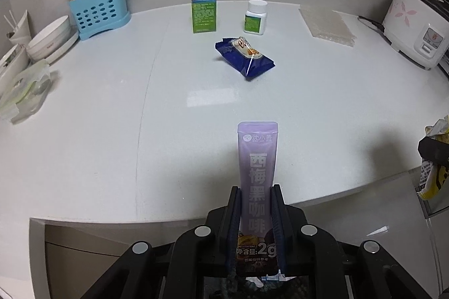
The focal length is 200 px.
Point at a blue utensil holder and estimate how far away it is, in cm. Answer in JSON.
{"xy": [107, 8], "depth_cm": 31.6}
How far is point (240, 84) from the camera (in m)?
0.283
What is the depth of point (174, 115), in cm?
24.2
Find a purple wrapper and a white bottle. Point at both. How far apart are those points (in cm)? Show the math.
Purple wrapper: pixel (257, 137), depth ≈ 13.3 cm
White bottle: pixel (257, 11), depth ≈ 32.3 cm
Gap across the image ≈ 24.4 cm
Depth gap = 32.3 - 13.3 = 19.0 cm
Total distance = √(gap across the image² + depth gap²) = √(24.4² + 19.0²) = 30.9 cm
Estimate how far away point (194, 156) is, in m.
0.217
